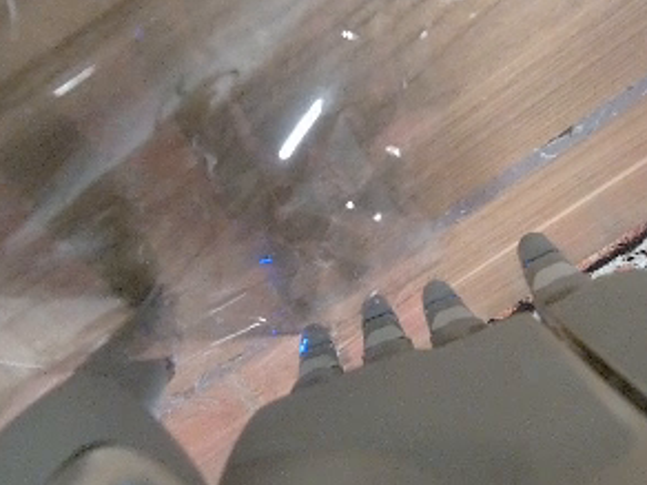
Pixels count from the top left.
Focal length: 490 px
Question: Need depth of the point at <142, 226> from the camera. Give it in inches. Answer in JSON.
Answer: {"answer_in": 4.7}

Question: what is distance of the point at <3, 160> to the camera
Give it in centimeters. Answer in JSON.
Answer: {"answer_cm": 8.8}

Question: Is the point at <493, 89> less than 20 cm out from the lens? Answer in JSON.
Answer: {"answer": true}

